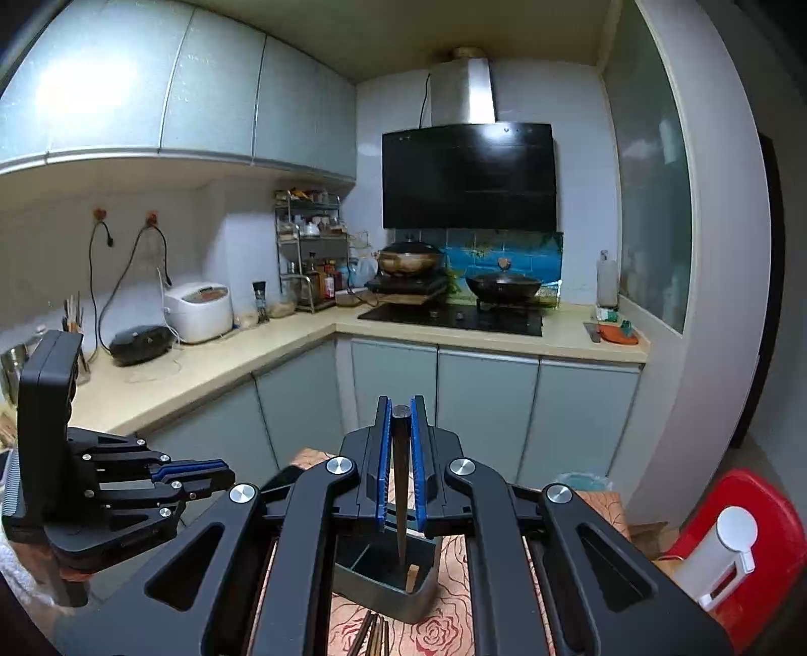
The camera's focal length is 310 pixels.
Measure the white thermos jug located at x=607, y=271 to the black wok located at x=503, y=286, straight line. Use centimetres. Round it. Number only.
57
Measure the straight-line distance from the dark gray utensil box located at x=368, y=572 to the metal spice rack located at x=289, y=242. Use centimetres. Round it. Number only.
135
